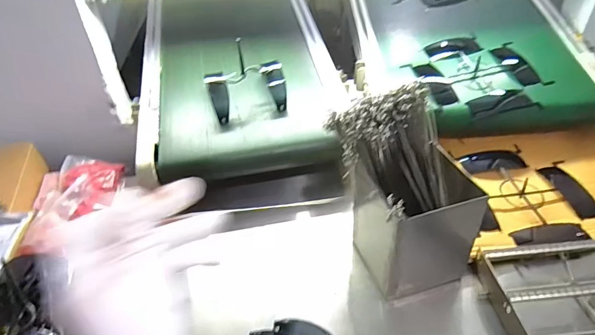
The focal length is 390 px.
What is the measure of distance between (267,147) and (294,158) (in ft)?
0.214

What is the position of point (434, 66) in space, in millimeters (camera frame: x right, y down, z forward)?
(359, -264, 1035)

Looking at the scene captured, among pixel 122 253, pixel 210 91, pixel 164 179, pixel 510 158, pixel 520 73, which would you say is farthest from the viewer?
pixel 520 73

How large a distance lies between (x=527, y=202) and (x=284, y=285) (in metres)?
0.531

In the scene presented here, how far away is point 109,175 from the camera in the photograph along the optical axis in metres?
0.929

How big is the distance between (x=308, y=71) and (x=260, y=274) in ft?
1.751

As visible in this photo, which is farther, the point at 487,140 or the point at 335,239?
the point at 487,140

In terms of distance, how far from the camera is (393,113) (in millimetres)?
583

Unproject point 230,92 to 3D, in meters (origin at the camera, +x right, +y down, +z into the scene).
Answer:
(-0.155, -0.173, 0.905)

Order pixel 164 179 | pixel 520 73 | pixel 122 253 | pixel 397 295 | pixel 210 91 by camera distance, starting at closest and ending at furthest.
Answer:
pixel 122 253 → pixel 397 295 → pixel 164 179 → pixel 210 91 → pixel 520 73

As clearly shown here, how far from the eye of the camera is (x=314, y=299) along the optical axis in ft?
2.623

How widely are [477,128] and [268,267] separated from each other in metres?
0.593

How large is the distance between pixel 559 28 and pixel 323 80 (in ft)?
2.271

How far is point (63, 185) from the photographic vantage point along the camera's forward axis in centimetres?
87.9

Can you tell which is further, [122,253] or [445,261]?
[445,261]

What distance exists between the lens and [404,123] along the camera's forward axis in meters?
0.594

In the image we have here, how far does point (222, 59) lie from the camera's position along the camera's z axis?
105.4cm

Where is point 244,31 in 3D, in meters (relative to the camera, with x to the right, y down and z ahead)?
(-0.153, -0.395, 1.142)

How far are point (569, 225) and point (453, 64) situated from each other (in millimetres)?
468

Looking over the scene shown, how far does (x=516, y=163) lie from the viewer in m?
0.982

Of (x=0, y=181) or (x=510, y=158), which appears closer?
(x=0, y=181)

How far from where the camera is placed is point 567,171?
2.919ft

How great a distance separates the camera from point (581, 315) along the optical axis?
666 mm
